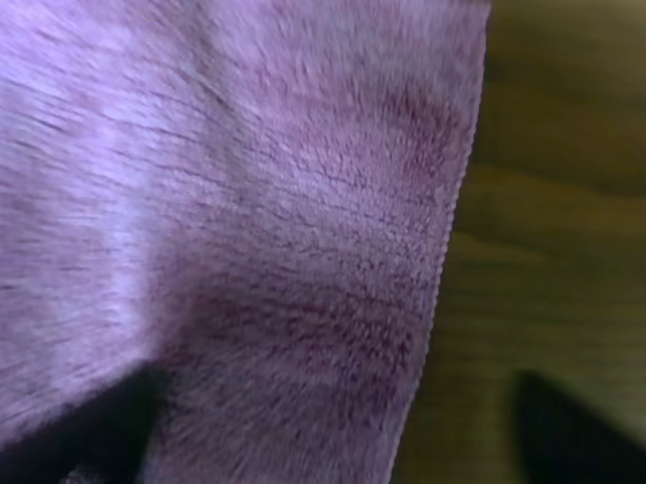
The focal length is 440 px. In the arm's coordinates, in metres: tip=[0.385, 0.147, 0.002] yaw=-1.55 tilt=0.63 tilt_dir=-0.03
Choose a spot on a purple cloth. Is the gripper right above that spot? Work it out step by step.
Purple cloth: at (186, 159)
Going straight down, the gripper lands at: (331, 393)
Offset right in the image ≈ -0.038 m
Offset up in the image ≈ 0.057 m
Image right, in the arm's axes = (cos(yaw), sin(yaw)) = (cos(-1.55), sin(-1.55)) = (0.021, -1.000)
Image up, in the arm's axes = (-sin(yaw), cos(yaw)) = (1.000, 0.021)
Move = offset right * image right + offset up * image up = -0.038 * (0.021, -1.000) + 0.057 * (1.000, 0.021) = (0.056, 0.039) m
New position = tip + move = (0.385, 0.147) + (0.056, 0.039) = (0.441, 0.186) m
Length of the move = sqrt(0.056^2 + 0.039^2) = 0.068 m
Lined up (within 0.02 m)? 0.068 >= 0.02, so no
